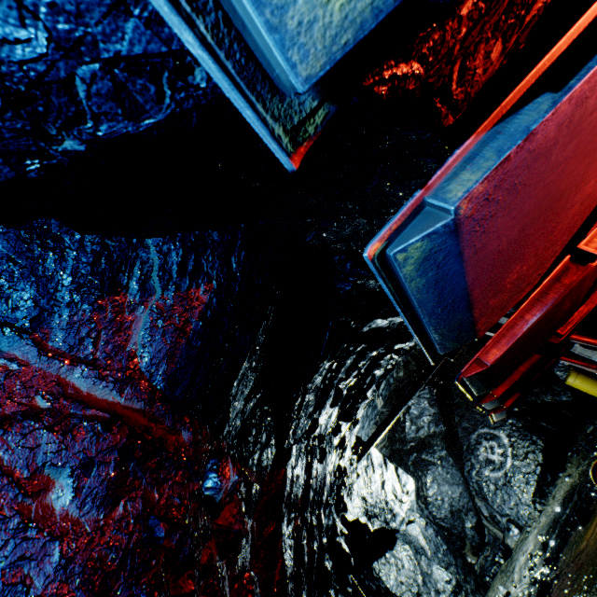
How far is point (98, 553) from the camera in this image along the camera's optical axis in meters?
1.18

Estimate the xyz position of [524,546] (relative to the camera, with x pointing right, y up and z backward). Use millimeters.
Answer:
(6951, -7610, -9172)

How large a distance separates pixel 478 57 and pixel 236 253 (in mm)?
1461

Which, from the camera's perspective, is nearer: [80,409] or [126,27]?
[126,27]

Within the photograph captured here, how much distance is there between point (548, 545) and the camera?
794cm

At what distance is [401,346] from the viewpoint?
4988 millimetres

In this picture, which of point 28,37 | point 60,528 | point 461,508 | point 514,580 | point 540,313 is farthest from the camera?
point 461,508

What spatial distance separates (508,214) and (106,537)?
7.73ft

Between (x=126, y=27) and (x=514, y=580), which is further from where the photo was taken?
(x=514, y=580)

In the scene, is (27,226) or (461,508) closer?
(27,226)

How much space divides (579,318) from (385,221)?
5.19m

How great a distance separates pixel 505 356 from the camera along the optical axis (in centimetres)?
357

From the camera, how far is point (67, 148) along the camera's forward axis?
0.70m

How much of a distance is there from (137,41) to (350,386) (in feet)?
13.6

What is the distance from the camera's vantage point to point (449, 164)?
51.9 inches

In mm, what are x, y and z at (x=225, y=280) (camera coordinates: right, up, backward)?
(-447, 111, -1821)

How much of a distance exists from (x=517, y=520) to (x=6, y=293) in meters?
15.7

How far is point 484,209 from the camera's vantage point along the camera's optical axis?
138 cm

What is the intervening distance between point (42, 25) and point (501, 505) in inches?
634

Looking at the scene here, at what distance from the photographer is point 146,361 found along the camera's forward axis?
1.56m

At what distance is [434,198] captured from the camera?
132cm

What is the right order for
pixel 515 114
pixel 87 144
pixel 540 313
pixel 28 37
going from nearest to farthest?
pixel 28 37, pixel 87 144, pixel 515 114, pixel 540 313

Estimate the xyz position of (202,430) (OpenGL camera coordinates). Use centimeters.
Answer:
(-57, -79, -179)
